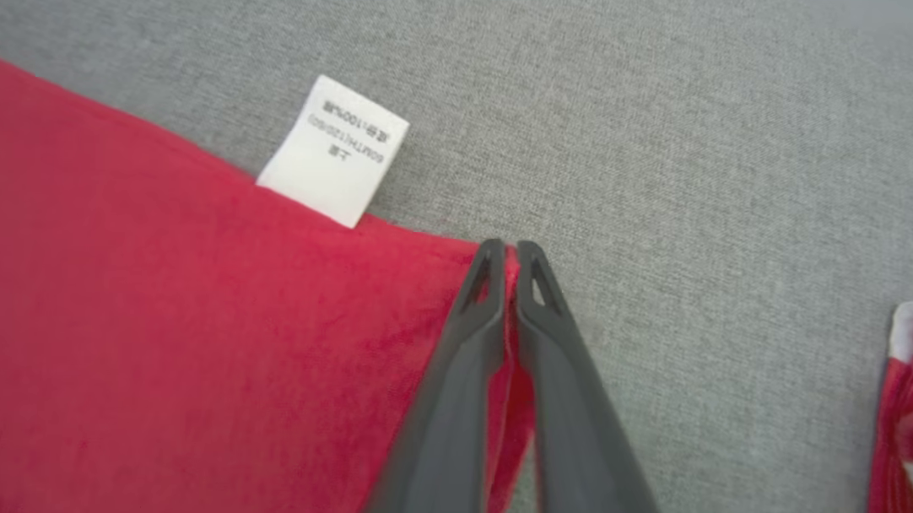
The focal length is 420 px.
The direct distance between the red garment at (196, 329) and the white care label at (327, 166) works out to 2.0 inches.
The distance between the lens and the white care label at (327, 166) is 4.3 inches.
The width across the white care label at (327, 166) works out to 1.0 inches.
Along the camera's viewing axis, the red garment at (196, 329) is 4.0 inches out.
